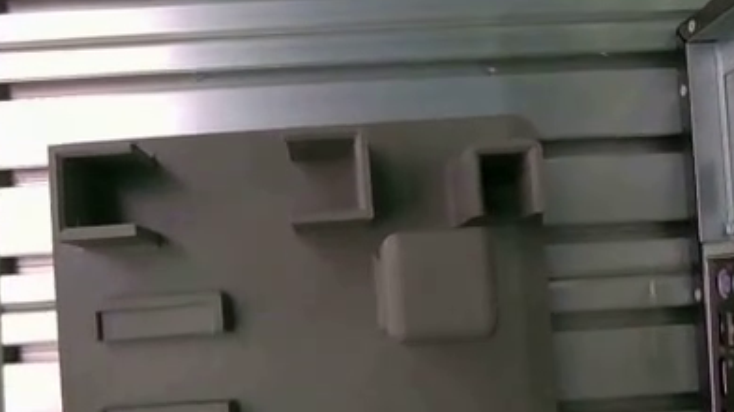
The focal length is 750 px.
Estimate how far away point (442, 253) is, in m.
0.191
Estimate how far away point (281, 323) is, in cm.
32.6
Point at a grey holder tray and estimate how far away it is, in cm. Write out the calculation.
Location: (306, 319)
Opposite edges: (61, 385), (547, 353)
Size in the image = sqrt((547 - 61)^2 + (385 - 353)^2) = 487 px
Real size: about 21.4 cm
Depth = focal length * real size / size in the image = 750 * 21.4 / 487 = 33.0 cm
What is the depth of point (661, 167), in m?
0.340
